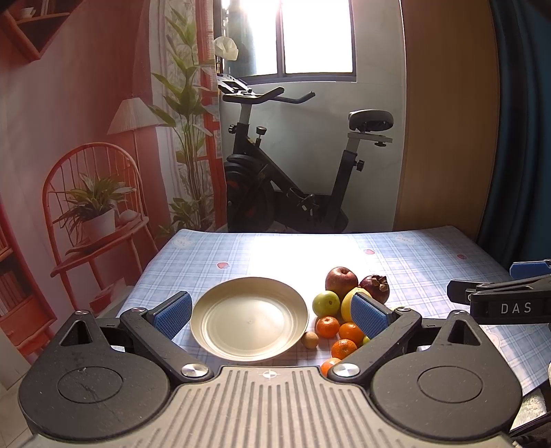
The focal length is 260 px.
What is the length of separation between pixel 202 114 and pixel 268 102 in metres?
0.507

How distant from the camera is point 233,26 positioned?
1.387m

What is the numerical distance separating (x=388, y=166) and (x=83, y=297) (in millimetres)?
1550

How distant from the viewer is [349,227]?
60.86 inches

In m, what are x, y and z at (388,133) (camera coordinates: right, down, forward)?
(0.624, -0.533, 1.193)

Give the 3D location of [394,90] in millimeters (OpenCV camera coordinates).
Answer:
(655, -761, 1095)

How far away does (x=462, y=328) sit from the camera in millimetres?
74

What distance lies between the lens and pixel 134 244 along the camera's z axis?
0.909 metres

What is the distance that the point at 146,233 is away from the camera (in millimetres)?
955

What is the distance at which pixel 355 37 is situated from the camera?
103.7 cm

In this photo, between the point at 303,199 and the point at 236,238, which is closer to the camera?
the point at 236,238

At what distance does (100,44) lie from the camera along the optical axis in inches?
21.11

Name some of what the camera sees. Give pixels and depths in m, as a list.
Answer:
- dark mangosteen (374, 287): 0.410 m
- cream plate (249, 318): 0.421 m
- small brown longan (309, 340): 0.358 m
- red apple (341, 278): 0.430 m

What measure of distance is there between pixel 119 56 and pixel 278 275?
89.9 centimetres

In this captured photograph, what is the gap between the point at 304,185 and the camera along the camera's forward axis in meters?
1.546

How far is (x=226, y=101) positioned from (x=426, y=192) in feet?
2.936

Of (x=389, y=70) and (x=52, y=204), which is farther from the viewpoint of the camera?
(x=389, y=70)

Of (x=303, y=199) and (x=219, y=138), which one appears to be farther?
(x=219, y=138)
